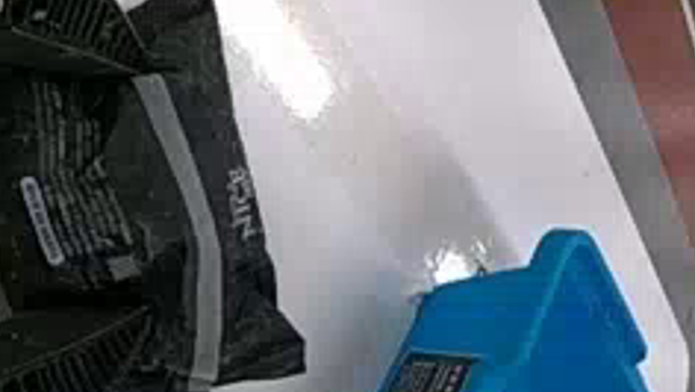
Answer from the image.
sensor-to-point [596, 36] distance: 2.18 m.
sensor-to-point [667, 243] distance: 2.63 m.
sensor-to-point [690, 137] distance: 2.84 m.
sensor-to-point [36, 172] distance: 0.16 m.
